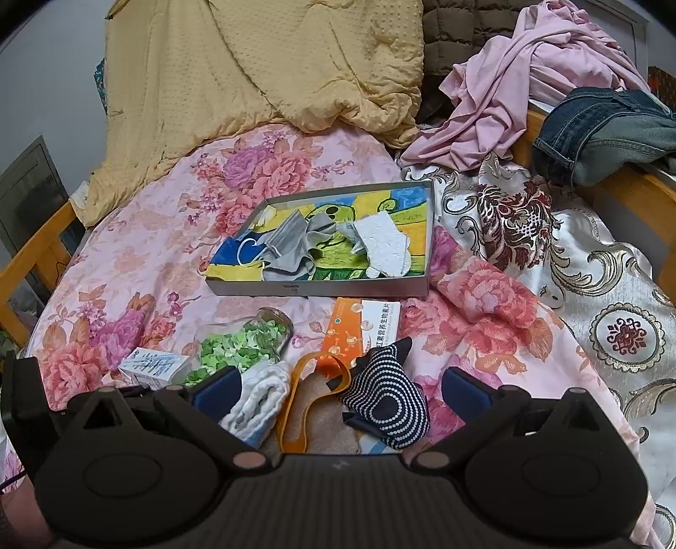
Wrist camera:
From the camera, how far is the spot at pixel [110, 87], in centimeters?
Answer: The camera is 77.9 centimeters from the spot at pixel [110, 87].
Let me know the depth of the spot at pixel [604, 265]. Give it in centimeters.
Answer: Maybe 23.9 centimeters.
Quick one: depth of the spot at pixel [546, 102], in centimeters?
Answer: I'd estimate 39.2 centimeters.
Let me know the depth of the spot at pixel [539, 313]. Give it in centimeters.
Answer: Maybe 27.0 centimeters.
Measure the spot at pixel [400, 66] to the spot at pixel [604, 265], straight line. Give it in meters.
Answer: It comes to 0.647 meters.
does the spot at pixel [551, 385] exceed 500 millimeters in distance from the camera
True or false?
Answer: False
